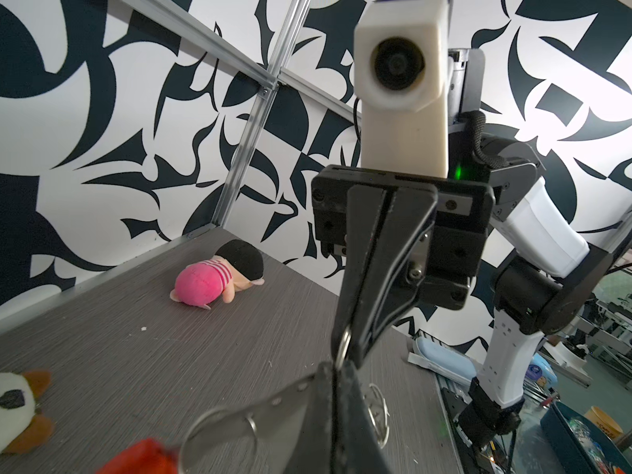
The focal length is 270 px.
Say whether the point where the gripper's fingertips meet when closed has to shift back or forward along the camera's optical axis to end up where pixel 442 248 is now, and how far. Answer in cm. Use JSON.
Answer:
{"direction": "forward", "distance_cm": 4.9}

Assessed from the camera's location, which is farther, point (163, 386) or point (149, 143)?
point (149, 143)

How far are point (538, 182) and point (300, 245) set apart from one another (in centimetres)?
67.6

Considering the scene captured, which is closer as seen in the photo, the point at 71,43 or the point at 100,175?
the point at 71,43

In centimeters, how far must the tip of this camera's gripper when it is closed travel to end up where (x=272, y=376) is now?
43.0

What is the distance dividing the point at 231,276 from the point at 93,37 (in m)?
0.386

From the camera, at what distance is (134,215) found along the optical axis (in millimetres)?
531

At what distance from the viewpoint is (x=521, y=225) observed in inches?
10.59

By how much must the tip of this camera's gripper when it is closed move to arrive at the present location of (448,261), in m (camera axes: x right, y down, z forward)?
(0.070, -0.034, 0.051)

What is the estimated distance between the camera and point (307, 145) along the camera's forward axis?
0.772m

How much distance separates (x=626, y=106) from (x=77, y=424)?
3.891ft

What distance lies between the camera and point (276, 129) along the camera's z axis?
777 mm

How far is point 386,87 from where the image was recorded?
105 mm

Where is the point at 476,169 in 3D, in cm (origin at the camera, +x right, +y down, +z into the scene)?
(13.5, -5.3, 21.2)

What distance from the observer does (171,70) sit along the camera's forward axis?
0.444 meters

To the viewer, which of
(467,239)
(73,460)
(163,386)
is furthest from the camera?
(163,386)

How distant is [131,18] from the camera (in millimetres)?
348

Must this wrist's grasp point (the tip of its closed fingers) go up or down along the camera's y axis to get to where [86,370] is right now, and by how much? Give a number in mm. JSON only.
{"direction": "down", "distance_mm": 111}

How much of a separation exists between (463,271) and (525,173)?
13.5 cm

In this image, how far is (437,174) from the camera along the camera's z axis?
14.4 centimetres

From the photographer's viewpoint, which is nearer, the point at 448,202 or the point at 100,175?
the point at 448,202

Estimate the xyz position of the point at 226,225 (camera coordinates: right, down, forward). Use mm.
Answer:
(-290, -37, 891)

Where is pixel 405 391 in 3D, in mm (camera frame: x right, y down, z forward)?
(205, 325, 597)

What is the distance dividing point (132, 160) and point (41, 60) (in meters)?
0.183

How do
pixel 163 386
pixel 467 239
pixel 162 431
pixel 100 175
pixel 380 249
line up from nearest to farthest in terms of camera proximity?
pixel 380 249 < pixel 467 239 < pixel 162 431 < pixel 163 386 < pixel 100 175

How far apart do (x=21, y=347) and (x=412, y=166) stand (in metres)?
0.492

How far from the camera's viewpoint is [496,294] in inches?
16.26
